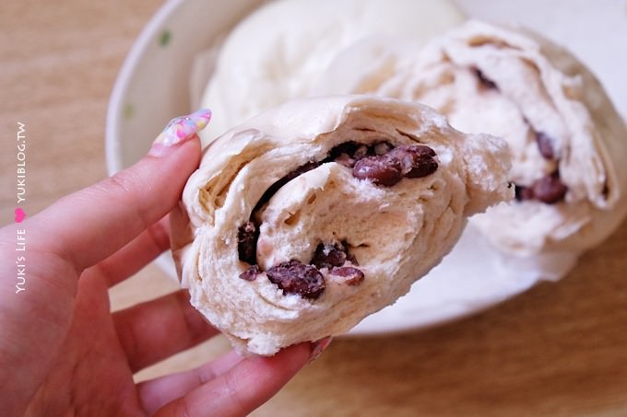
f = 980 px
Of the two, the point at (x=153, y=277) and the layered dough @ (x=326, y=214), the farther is the point at (x=153, y=277).
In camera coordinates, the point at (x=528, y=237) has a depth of 352 millimetres.
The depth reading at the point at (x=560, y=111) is 334 millimetres.
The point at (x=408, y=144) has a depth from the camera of 266 millimetres.
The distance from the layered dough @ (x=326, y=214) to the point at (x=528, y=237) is 114 millimetres.
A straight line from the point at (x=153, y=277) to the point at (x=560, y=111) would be 162 millimetres long.
